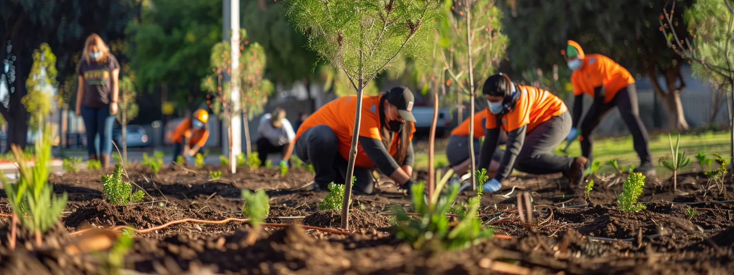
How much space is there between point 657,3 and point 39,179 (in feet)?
50.3

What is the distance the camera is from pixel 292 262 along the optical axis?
2023 millimetres

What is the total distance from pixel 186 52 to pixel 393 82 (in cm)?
862

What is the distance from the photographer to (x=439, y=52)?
6.98m

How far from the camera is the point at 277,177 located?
8125 millimetres

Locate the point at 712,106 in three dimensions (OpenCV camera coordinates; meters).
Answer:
(10.69, -0.97, 20.53)

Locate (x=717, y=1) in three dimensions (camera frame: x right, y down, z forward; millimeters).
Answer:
(3353, -1302, 6352)

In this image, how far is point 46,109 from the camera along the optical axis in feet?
45.6

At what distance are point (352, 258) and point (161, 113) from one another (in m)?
35.0

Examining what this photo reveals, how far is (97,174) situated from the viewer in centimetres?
748

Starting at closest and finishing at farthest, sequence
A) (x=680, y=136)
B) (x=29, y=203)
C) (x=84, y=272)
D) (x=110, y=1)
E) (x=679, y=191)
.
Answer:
(x=84, y=272), (x=29, y=203), (x=679, y=191), (x=680, y=136), (x=110, y=1)

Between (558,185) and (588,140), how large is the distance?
145cm

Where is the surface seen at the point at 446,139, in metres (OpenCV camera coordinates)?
(2.28, 0.06, 19.14)

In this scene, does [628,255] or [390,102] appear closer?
[628,255]

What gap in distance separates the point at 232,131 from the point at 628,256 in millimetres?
8474

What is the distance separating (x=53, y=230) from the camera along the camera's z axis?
232 cm

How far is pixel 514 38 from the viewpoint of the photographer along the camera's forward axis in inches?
684

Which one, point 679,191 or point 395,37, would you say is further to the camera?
point 679,191

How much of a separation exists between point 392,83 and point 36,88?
16324 millimetres

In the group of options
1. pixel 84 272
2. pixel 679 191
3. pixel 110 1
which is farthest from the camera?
pixel 110 1

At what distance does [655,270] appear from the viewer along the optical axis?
2049mm

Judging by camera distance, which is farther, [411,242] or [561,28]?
[561,28]

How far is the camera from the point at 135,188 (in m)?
5.90
